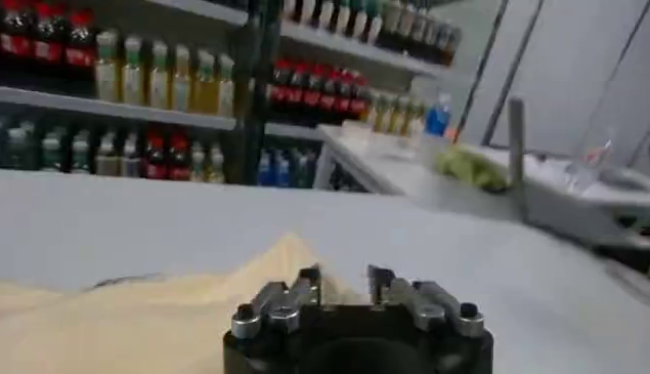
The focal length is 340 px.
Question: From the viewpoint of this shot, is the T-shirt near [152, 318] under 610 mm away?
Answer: Yes

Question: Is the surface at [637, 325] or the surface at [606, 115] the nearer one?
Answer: surface at [637, 325]

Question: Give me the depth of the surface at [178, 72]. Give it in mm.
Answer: 1103

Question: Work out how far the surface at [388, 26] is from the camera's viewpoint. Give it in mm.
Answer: 1374

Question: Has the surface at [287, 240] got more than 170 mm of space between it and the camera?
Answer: Yes

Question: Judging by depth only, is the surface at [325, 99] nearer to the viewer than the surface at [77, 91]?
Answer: No

